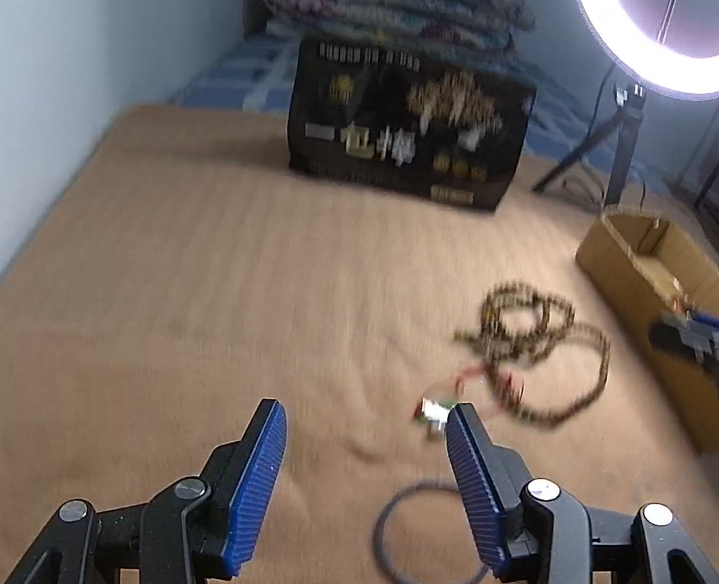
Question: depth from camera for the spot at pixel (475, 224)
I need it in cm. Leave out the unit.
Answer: 41

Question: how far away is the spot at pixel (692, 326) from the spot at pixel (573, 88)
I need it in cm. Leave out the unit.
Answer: 177

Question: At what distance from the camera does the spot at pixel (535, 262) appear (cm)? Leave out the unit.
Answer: 38

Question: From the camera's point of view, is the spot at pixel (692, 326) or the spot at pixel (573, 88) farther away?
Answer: spot at pixel (573, 88)

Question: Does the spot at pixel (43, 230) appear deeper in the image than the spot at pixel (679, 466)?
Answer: Yes.

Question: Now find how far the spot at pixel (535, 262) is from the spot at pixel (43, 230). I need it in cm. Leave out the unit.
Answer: 49

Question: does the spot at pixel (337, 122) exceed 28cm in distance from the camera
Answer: Yes.

